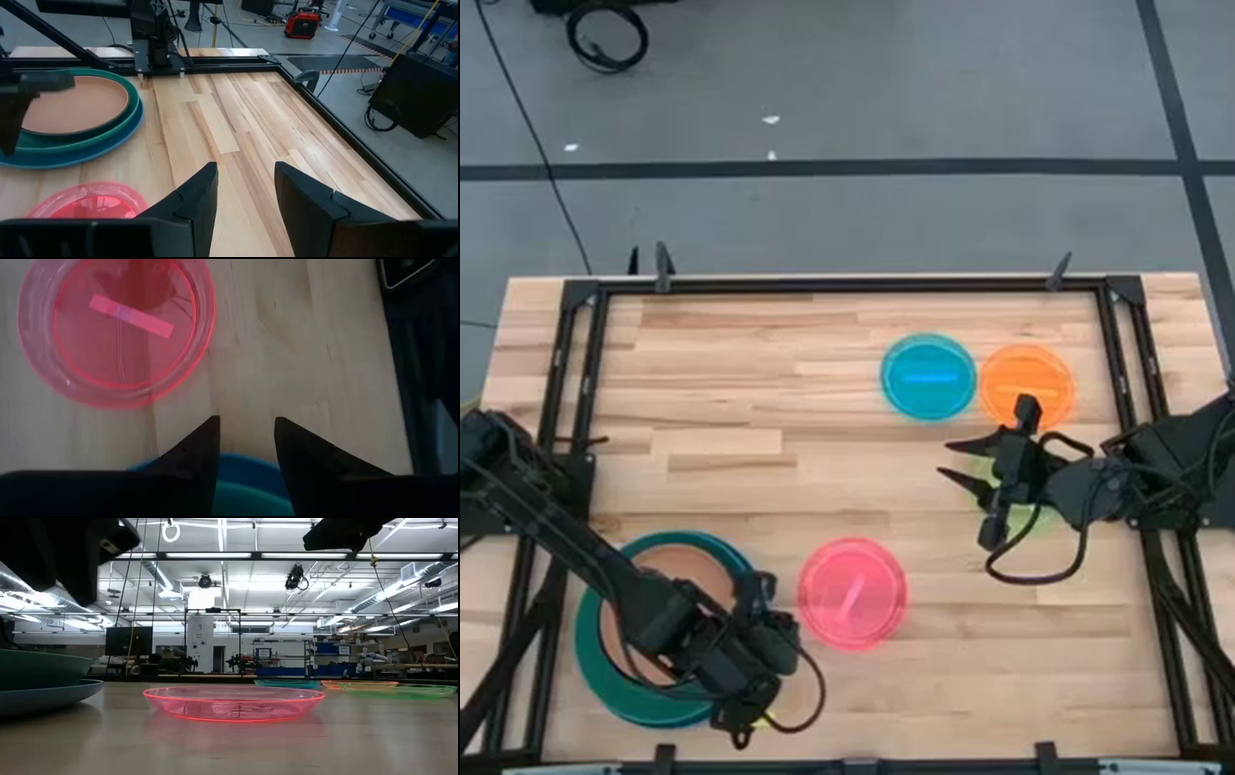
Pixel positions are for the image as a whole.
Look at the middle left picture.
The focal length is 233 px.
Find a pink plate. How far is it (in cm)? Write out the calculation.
Pixel: (118, 327)
Opposite edges: (18, 333), (212, 333)
Span in the image = 212 − 18 = 194 px
Actual span ≈ 16.3 cm
Depth = focal length × actual span / span in the image = 233 × 16.3 / 194 = 19.6 cm
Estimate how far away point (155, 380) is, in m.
0.19
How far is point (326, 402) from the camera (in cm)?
18.5
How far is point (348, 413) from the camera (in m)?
0.18
